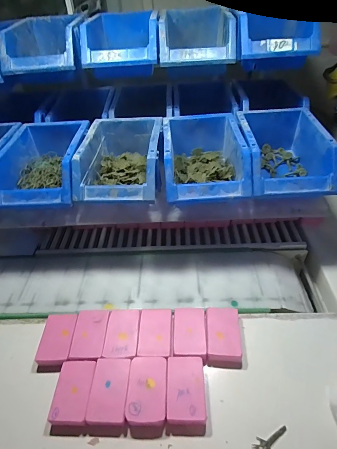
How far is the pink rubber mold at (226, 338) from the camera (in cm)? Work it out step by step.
Edge pixels: (223, 308), (224, 368)
Physical span ≈ 8.1 cm
Apparent span = √((224 - 223)² + (368 - 308)²) = 60 px
Focal length ≈ 290 px
Depth = focal length × physical span / apparent span = 290 × 8.1 / 60 = 39.1 cm
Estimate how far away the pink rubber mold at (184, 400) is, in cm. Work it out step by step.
Edge pixels: (186, 356), (186, 435)
Physical span ≈ 9.5 cm
Apparent span = 435 - 356 = 79 px
Depth = focal length × physical span / apparent span = 290 × 9.5 / 79 = 34.9 cm
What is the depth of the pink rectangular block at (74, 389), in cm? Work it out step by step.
Edge pixels: (78, 360), (64, 425)
Physical span ≈ 8.0 cm
Apparent span = √((78 - 64)² + (425 - 360)²) = 66 px
Depth = focal length × physical span / apparent span = 290 × 8.0 / 66 = 35.2 cm
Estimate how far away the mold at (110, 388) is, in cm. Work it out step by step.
Edge pixels: (111, 358), (104, 425)
Physical span ≈ 8.2 cm
Apparent span = √((111 - 104)² + (425 - 358)²) = 67 px
Depth = focal length × physical span / apparent span = 290 × 8.2 / 67 = 35.5 cm
